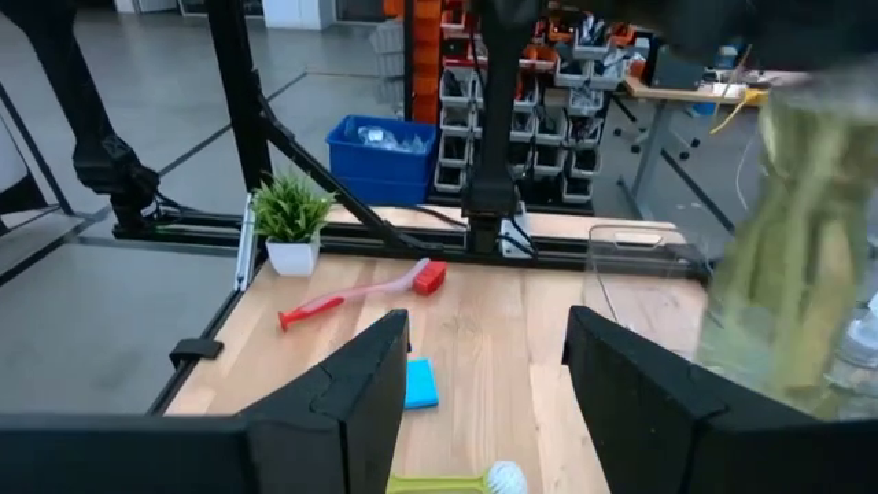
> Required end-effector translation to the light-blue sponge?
left: 3.4 cm, down: 28.1 cm, forward: 32.0 cm
